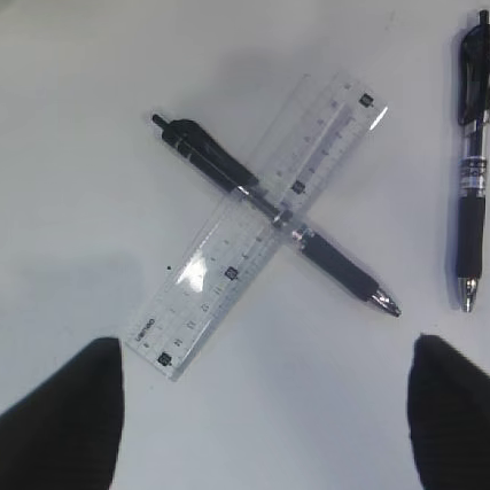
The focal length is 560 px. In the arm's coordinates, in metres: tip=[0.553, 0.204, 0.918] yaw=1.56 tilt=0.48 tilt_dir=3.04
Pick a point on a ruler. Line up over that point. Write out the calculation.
Ruler: pixel (323, 121)
Going straight down, the gripper lands at: (248, 330)
Offset right in the image ~ 0.034 m
Offset up in the image ~ 0.096 m
Image right, in the arm's axes = (cos(yaw), sin(yaw)) = (cos(1.56), sin(1.56)) = (0.011, 1.000)
Image up, in the arm's axes = (-sin(yaw), cos(yaw)) = (-1.000, 0.011)
Move = offset right * image right + offset up * image up = 0.034 * (0.011, 1.000) + 0.096 * (-1.000, 0.011) = (-0.096, 0.035) m
New position = tip + move = (0.553, 0.204) + (-0.096, 0.035) = (0.457, 0.239) m
Distance to move = sqrt((-0.096)**2 + 0.035**2) = 0.102 m
Lined up before the move (within 0.02 m)? 0.102 >= 0.02, so no
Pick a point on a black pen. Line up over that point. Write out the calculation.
Black pen: pixel (479, 43)
Going straight down, the gripper lands at: (248, 330)
Offset right in the image ~ 0.111 m
Offset up in the image ~ 0.138 m
Image right, in the arm's axes = (cos(yaw), sin(yaw)) = (cos(1.56), sin(1.56)) = (0.011, 1.000)
Image up, in the arm's axes = (-sin(yaw), cos(yaw)) = (-1.000, 0.011)
Move = offset right * image right + offset up * image up = 0.111 * (0.011, 1.000) + 0.138 * (-1.000, 0.011) = (-0.137, 0.113) m
New position = tip + move = (0.553, 0.204) + (-0.137, 0.113) = (0.416, 0.317) m
Distance to move = sqrt((-0.137)**2 + 0.113**2) = 0.178 m
Lined up before the move (within 0.02 m)? 0.178 >= 0.02, so no
